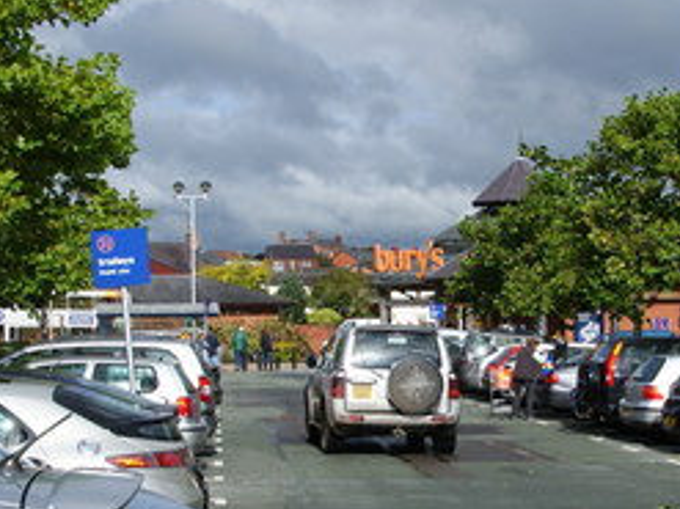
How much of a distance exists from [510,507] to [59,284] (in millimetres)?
22215

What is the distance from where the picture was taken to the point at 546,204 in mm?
50681

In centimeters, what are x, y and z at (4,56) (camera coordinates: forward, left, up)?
(2235, 465, 273)

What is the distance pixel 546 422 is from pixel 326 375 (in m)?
10.5

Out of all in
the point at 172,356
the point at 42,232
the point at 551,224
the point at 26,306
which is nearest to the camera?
the point at 172,356

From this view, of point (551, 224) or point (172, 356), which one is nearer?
point (172, 356)

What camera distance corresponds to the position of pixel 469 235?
57.7m

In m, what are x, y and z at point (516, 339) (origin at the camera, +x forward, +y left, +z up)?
(42.37, -4.86, -2.35)

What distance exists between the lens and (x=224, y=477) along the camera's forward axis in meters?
19.1

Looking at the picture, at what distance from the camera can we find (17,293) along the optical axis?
3324 centimetres

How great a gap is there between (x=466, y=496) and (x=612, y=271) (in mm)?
24264

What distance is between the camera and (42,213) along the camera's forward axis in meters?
27.3

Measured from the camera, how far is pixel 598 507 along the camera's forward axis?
1570 cm

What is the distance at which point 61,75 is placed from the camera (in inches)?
980

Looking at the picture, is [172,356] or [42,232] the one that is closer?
[172,356]

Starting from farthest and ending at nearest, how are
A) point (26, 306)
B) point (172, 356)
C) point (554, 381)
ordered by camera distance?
point (26, 306) > point (554, 381) > point (172, 356)

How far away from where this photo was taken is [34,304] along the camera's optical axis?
39.4 m

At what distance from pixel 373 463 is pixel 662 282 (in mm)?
20951

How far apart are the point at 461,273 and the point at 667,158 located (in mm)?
21019

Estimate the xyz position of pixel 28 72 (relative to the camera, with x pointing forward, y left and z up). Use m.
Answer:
(21.93, 4.23, 2.46)

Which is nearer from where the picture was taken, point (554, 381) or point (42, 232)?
point (42, 232)

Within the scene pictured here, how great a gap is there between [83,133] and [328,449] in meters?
7.50

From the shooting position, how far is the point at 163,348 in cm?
2156
